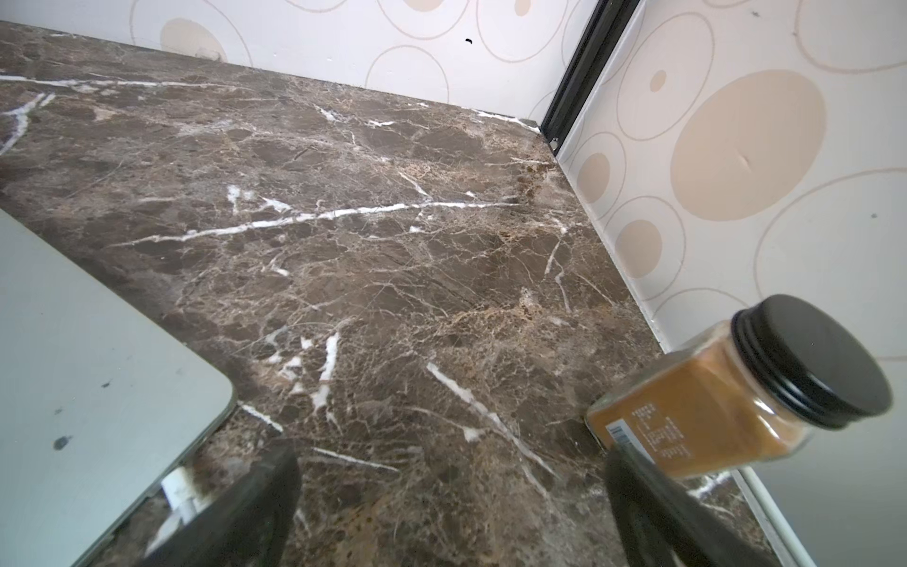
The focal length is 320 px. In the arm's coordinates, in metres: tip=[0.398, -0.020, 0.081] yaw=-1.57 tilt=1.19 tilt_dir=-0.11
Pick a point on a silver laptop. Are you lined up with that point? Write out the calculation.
Silver laptop: pixel (111, 400)
Going straight down, the gripper lands at: (416, 499)
Offset right in the image ~ -0.127 m
Offset up in the image ~ 0.024 m
Image right, in the arm's axes = (cos(yaw), sin(yaw)) = (cos(-1.57), sin(-1.57)) = (0.001, -1.000)
Image up, in the arm's axes = (-sin(yaw), cos(yaw)) = (1.000, 0.001)
Move = offset right * image right + offset up * image up = -0.127 * (0.001, -1.000) + 0.024 * (1.000, 0.001) = (0.024, 0.127) m
New position = tip + move = (0.398, -0.020) + (0.024, 0.127) = (0.422, 0.107) m
Distance to move = sqrt(0.024**2 + 0.127**2) = 0.129 m
Lined up (within 0.02 m)? 0.129 >= 0.02, so no
